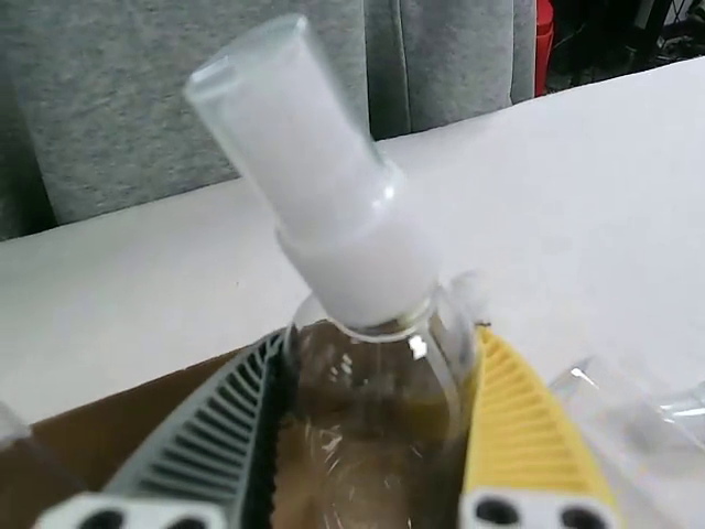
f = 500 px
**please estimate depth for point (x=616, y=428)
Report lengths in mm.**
199 millimetres.

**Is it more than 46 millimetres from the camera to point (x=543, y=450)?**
Yes.

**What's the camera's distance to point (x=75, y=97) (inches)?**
11.0 inches.

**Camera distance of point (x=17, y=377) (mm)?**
254 millimetres.

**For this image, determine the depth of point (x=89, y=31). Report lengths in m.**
0.262 metres.

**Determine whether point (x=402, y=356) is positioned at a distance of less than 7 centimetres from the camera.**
No.

